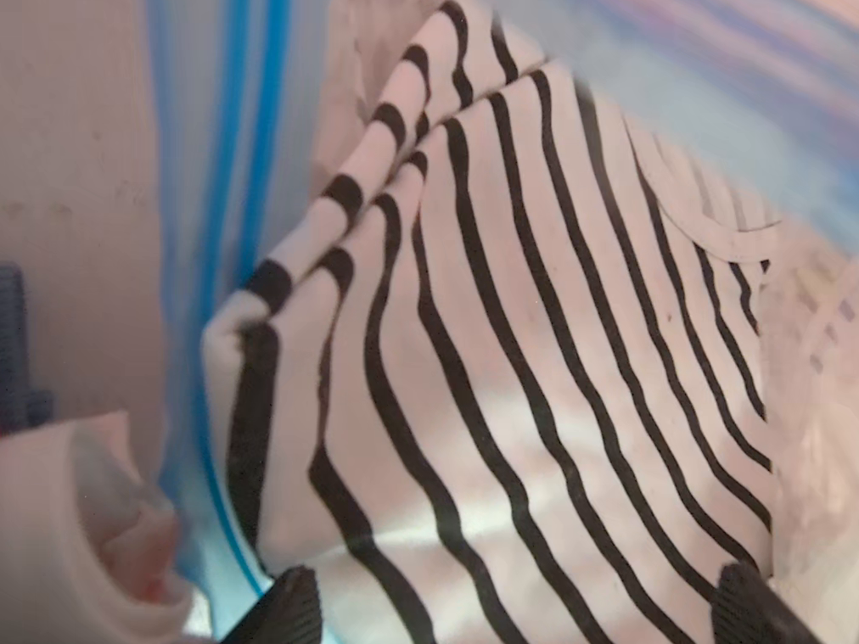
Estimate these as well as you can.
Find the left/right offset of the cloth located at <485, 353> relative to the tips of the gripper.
Left: 7 millimetres.

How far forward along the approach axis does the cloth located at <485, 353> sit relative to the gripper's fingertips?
65 millimetres.

